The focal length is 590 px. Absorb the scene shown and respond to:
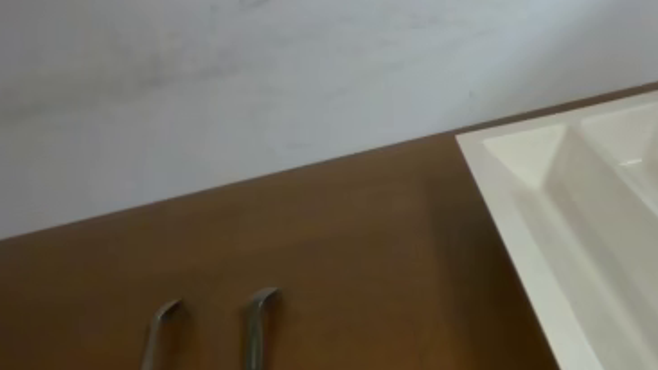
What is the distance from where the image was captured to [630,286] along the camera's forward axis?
33.6 centimetres

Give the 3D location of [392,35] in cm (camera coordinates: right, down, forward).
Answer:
(6.3, -14.4, 57.4)

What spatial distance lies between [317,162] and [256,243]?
14.8cm

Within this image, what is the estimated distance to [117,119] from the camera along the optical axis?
600 millimetres

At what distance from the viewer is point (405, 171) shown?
55.9cm

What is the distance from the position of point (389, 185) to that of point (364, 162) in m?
0.07

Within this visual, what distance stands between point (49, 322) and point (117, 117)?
8.16 inches

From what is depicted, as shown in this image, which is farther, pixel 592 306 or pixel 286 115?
pixel 286 115

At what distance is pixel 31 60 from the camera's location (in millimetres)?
575

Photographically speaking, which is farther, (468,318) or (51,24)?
(51,24)

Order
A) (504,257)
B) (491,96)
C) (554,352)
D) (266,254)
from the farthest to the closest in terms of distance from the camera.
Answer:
1. (491,96)
2. (266,254)
3. (504,257)
4. (554,352)

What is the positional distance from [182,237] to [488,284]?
0.976 ft

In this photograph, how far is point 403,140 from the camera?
620 mm

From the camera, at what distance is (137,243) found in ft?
1.86

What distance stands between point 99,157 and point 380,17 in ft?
1.01

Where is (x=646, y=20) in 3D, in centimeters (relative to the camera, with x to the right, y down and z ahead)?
(32.4, -17.0, 57.2)

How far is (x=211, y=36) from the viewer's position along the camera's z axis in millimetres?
570

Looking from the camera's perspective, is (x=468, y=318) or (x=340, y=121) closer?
(x=468, y=318)

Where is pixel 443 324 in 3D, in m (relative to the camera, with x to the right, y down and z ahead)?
(0.072, 0.088, 0.357)

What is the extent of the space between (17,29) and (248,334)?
14.13 inches

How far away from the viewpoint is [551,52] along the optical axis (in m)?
0.58

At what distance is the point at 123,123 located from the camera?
602mm

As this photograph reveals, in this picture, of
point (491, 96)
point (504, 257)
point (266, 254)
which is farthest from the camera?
point (491, 96)
